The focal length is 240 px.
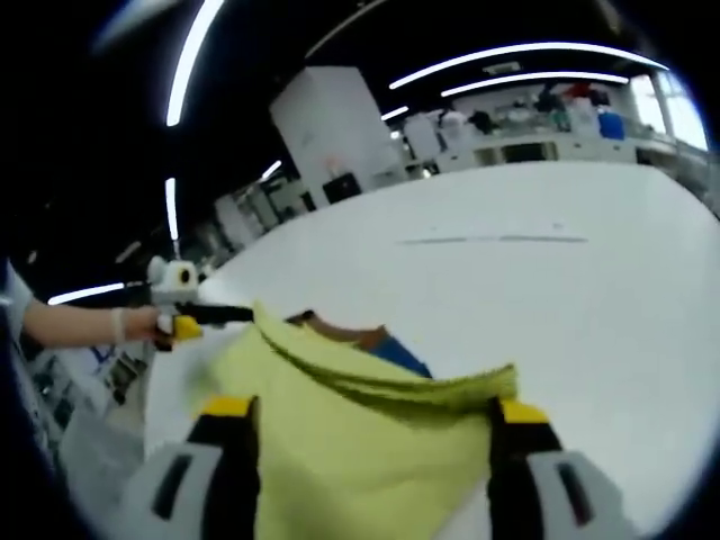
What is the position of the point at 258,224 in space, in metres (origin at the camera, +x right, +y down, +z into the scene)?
(-2.896, -1.685, 5.387)

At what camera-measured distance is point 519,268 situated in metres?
0.213

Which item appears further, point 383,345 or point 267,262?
point 267,262

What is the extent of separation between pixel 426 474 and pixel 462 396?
0.052m

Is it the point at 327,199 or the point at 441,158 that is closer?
the point at 441,158

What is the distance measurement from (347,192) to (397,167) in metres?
0.650

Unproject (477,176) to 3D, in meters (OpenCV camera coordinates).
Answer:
(0.342, -0.368, 0.641)

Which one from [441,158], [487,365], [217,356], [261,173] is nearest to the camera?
[487,365]

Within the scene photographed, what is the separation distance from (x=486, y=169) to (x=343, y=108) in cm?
258.4

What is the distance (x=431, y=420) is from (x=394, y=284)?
0.619 ft

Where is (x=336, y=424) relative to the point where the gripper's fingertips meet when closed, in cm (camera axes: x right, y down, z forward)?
(-3.5, 3.8, 1.5)

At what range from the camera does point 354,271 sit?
1.213 feet

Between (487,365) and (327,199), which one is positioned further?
(327,199)

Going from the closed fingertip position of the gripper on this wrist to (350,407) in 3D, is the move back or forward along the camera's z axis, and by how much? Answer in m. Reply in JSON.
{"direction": "forward", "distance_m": 0.023}

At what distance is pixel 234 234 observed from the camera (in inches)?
198.82

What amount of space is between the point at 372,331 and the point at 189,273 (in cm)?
30.6

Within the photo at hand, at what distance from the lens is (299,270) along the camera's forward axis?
0.499 meters

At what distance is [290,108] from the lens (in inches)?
93.91

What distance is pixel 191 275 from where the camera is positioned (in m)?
0.296

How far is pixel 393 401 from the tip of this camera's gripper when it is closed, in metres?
0.022

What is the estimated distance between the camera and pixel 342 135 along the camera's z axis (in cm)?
237.2

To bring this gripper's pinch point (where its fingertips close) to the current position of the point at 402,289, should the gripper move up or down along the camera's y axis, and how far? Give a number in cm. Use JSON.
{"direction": "up", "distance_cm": 5.6}

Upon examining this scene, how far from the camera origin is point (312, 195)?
312.2 centimetres

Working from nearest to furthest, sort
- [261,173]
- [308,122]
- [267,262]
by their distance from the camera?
[267,262] < [308,122] < [261,173]

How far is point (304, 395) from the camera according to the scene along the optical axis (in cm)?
17.6

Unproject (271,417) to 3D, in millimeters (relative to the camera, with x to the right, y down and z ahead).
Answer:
(-83, 107, 164)

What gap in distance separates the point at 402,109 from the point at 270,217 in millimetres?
4250
